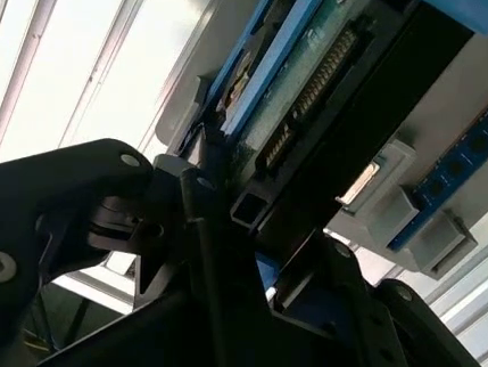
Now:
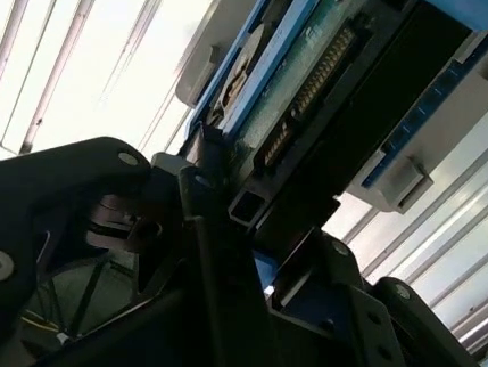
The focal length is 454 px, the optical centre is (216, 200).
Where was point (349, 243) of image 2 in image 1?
hidden
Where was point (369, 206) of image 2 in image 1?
[392, 264]
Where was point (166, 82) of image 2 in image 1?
[144, 118]
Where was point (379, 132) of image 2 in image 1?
on the gripper
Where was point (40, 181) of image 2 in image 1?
on the gripper
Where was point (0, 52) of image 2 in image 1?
out of view
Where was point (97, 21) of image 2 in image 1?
[55, 42]
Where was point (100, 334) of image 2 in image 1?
on the gripper
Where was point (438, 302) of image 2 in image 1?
hidden
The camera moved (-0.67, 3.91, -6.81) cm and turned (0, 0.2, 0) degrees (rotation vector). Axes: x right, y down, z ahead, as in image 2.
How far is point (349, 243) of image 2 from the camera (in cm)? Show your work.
Match in image 1: hidden, so can't triangulate
Depth by eye: about 40.9 cm
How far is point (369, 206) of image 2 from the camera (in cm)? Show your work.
Match in image 1: (392, 264)
Lens distortion: small
Corrected for the turn = (392, 264) rotated by (0, -0.2, 0) degrees = (390, 264)
Shift in y = 264 - 206 = 58 px
Pixels from centre = 264 - 200 = 64 px
Depth = (focal length * move down - pixels from centre * move ahead) / shift = (454 * 3.91 - 64 * (-6.81)) / 58 = (1775.14 - (-435.84)) / 58 = 2210.98 / 58 = 38.1 cm
